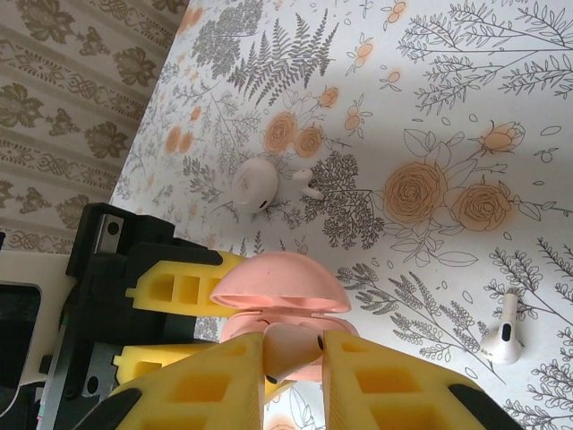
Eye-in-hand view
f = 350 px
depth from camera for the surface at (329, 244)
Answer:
Depth: 25.2 centimeters.
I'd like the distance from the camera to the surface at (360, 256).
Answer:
It's roughly 23.1 centimeters from the lens.
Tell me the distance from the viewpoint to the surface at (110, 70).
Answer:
It's 59.9 centimeters away.
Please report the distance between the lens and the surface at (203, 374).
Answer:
I'd estimate 7.1 centimeters.
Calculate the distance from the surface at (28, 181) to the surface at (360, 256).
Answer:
They're about 59.8 centimeters apart.
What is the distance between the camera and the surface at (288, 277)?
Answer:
About 10.8 centimeters.
